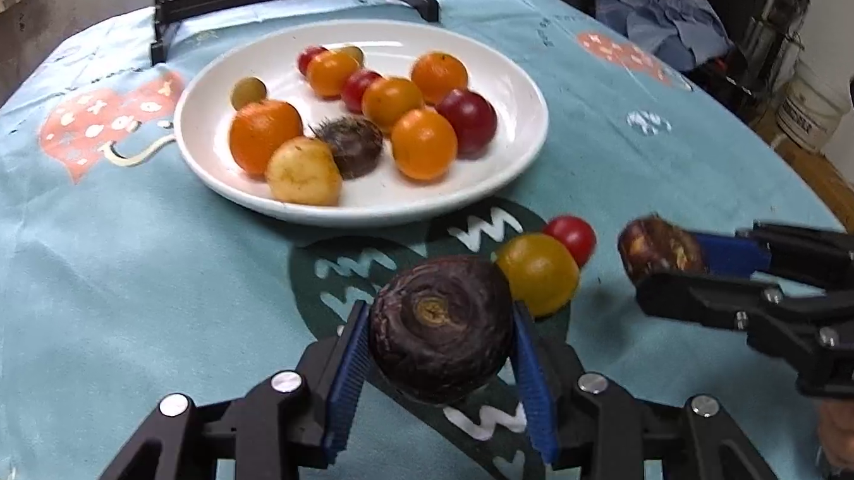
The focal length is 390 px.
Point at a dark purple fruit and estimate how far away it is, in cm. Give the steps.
Location: (441, 328)
Edge pixels: (370, 330), (512, 330)
Size in pixels = 512 - 370 = 142 px
Physical size ≈ 4.1 cm
Depth = focal length * physical size / size in pixels = 390 * 4.1 / 142 = 11.3 cm
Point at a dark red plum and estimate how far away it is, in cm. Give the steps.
Location: (473, 114)
Edge pixels: (456, 90), (484, 151)
Size in pixels = sqrt((484 - 456)^2 + (151 - 90)^2) = 67 px
Physical size ≈ 4.1 cm
Depth = focal length * physical size / size in pixels = 390 * 4.1 / 67 = 23.9 cm
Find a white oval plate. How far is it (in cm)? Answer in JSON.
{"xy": [501, 75], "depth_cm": 30.1}
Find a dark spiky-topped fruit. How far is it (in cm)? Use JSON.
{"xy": [350, 138], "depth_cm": 21.2}
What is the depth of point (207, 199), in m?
0.20
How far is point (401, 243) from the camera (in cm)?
19.9
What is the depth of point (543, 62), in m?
0.38
